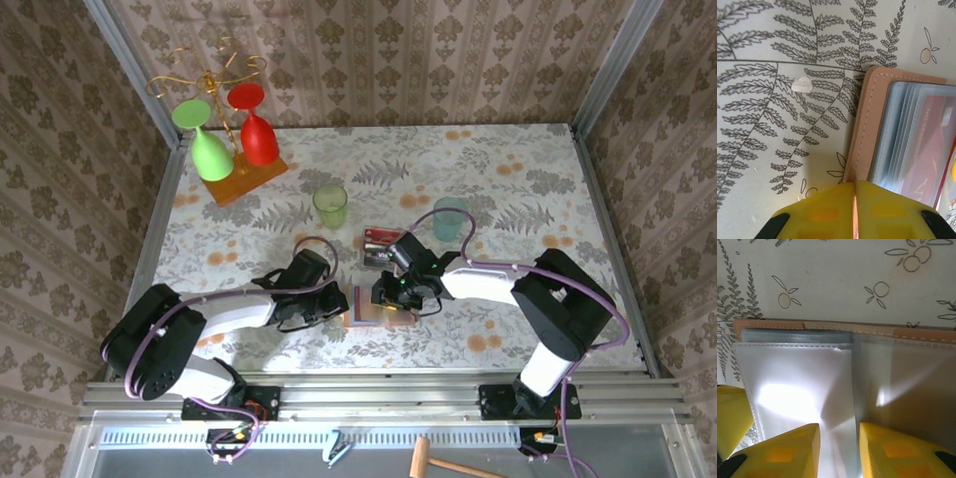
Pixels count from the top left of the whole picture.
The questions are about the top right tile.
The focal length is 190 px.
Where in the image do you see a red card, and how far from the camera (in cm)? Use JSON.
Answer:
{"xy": [934, 144], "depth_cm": 10.4}

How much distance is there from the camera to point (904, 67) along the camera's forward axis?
0.301 ft

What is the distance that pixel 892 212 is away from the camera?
0.068 m

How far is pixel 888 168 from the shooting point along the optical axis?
94 millimetres

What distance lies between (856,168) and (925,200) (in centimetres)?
6.3

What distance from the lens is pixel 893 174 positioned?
96 mm

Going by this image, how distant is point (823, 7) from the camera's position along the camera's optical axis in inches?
2.54

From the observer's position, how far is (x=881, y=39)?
80 millimetres

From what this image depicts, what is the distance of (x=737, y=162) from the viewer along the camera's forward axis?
0.066 metres

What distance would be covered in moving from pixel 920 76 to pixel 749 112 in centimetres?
7.6

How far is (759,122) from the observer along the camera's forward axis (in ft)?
0.214

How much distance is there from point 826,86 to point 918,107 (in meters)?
0.044

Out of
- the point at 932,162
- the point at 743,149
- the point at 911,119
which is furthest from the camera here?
the point at 932,162

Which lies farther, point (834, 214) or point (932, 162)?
point (932, 162)

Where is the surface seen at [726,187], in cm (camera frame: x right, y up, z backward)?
(-3.6, -2.2, -6.6)

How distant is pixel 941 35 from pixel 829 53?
6.9cm

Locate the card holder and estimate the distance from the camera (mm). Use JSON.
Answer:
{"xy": [867, 125], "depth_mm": 83}

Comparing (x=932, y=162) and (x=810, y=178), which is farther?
(x=932, y=162)

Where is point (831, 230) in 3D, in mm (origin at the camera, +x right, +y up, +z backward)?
(-1, -33, -57)
